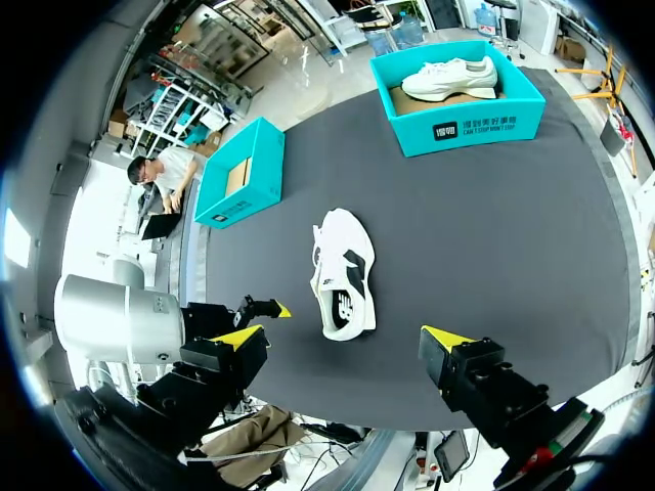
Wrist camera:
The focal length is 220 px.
Tell me which of the point at (266,109) and the point at (384,253) is more distant from the lens.
The point at (266,109) is deeper.
Of the point at (293,194) and the point at (412,132), which has the smaller depth?
The point at (412,132) is the nearer one.
Range to the shoe at (343,270)?
It's roughly 41.5 cm from the lens.
The point at (483,366) or the point at (243,190): which one is nearer the camera?
The point at (483,366).
